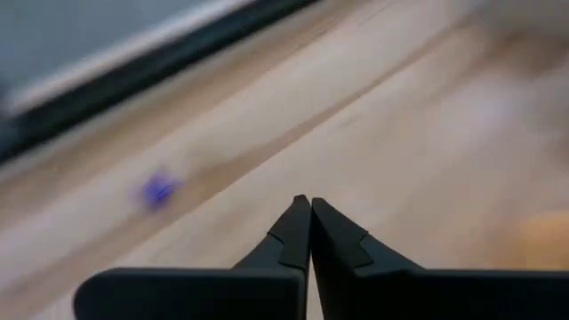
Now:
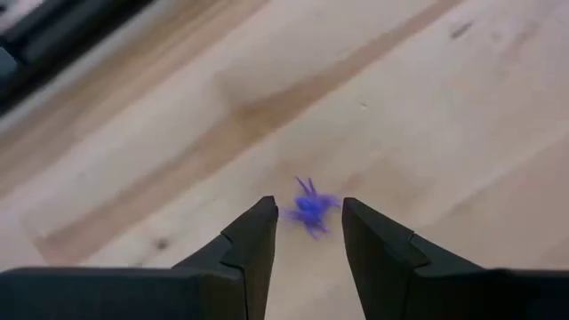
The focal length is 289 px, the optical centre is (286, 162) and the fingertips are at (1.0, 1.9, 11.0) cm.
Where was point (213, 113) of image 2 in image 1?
[184, 172]
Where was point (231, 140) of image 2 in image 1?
[192, 195]
